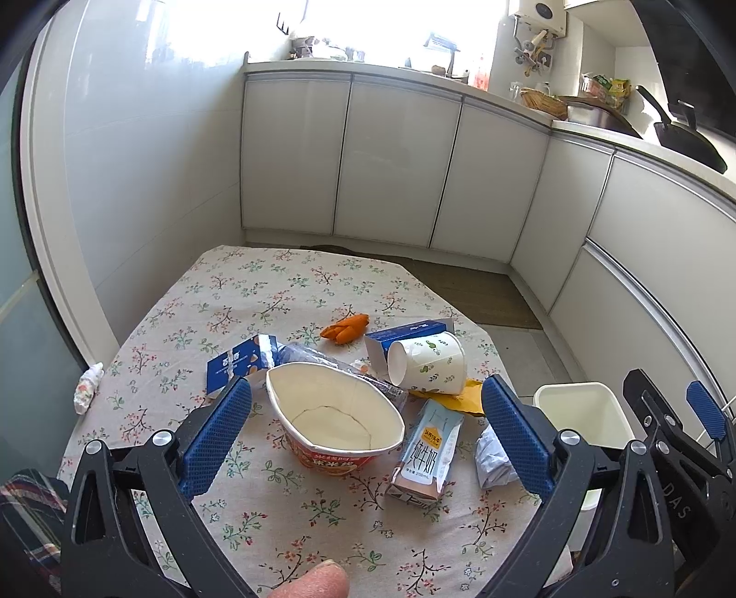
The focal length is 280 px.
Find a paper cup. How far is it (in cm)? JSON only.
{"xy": [428, 364], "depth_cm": 30.1}
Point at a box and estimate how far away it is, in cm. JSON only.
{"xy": [420, 474], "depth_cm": 23.9}
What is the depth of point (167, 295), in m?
0.43
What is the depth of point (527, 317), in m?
1.00
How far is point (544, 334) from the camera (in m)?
0.93
